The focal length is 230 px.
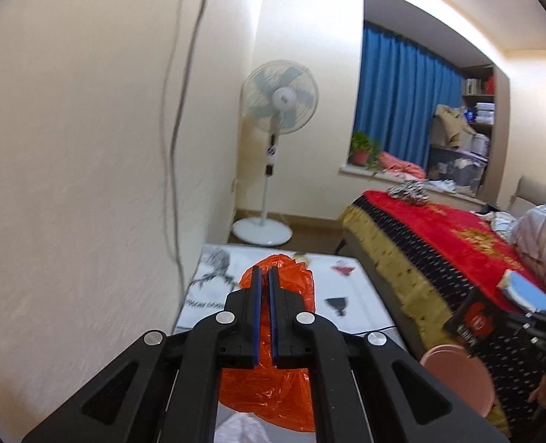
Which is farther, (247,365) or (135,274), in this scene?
(135,274)

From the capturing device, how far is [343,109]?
57.86 inches

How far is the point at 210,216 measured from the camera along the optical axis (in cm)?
75.0

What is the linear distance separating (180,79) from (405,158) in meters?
2.58

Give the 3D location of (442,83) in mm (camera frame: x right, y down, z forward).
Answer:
(2089, -1660, 1868)

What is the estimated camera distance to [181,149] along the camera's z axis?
1.178ft

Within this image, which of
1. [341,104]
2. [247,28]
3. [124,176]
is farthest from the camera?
[341,104]

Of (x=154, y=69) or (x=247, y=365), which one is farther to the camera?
(x=154, y=69)

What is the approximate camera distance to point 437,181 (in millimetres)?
1980

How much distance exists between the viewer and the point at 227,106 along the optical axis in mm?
760

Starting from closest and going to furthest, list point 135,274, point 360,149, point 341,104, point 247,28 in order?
1. point 135,274
2. point 247,28
3. point 341,104
4. point 360,149

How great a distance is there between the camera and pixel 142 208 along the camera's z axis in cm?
25.0

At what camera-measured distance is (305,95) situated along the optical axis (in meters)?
1.15

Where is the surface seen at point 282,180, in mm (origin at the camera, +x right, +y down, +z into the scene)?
(70, -296, 1639)

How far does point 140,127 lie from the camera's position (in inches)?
8.24

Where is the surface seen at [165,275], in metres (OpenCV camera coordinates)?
(-0.178, 0.091, 0.349)

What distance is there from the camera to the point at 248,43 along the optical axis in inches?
37.62

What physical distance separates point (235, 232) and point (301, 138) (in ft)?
2.58

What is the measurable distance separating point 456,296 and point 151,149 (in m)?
0.76

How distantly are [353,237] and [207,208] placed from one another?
2.797 ft

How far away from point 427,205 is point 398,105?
5.047 ft

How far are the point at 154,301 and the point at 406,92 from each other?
2776 millimetres

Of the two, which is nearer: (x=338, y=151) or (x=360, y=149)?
(x=338, y=151)
